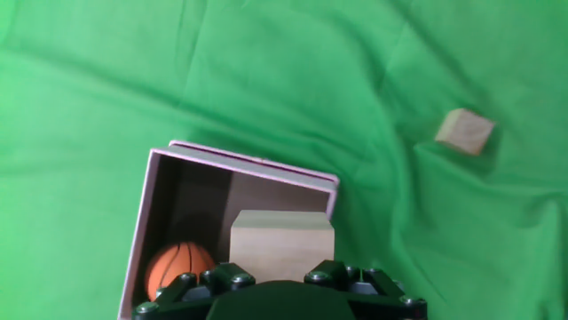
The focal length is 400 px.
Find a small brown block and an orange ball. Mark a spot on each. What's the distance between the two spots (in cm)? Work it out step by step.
Small brown block: pixel (464, 132), depth ≈ 34.1 cm
Orange ball: pixel (184, 258), depth ≈ 33.5 cm
Gap in the image plane ≈ 25.9 cm
Depth gap = 34.1 - 33.5 = 0.6 cm
Total distance = sqrt(gap in the image plane^2 + depth gap^2) = sqrt(25.9^2 + 0.6^2) = 25.9 cm
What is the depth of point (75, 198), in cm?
39.3
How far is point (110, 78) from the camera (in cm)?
38.3
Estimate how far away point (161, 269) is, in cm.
32.9
